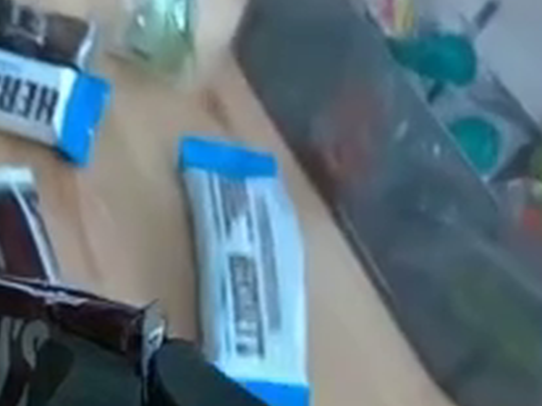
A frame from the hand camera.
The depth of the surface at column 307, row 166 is 12 inches.
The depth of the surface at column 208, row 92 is 12 inches.
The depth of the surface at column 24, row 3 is 11 inches.
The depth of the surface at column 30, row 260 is 9 inches.
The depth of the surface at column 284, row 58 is 12 inches.
